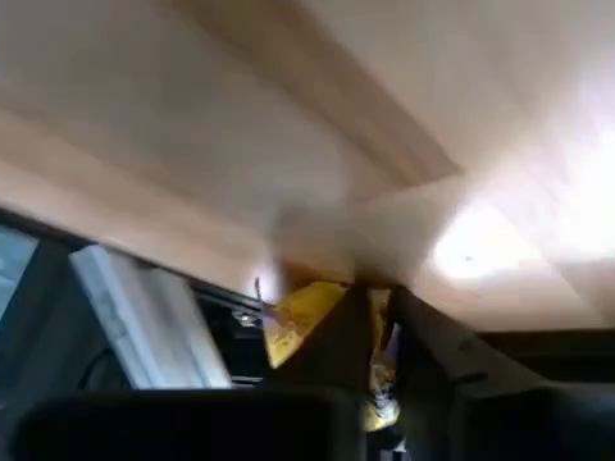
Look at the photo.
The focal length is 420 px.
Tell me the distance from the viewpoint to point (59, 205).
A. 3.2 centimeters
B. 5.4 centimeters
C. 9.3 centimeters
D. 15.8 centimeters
C
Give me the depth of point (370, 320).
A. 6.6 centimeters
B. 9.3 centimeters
B
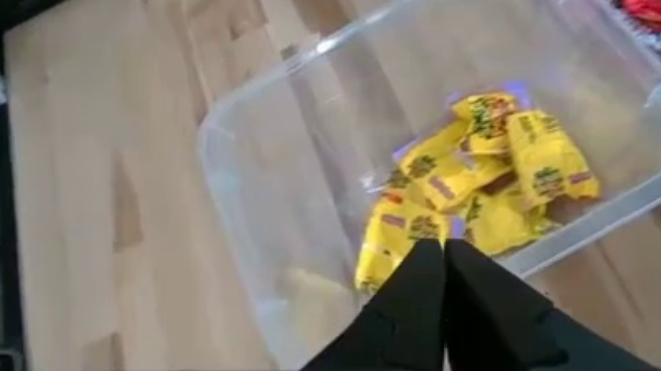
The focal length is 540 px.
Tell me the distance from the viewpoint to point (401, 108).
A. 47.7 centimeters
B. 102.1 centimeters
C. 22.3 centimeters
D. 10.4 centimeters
A
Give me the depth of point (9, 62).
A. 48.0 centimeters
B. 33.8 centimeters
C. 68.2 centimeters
C
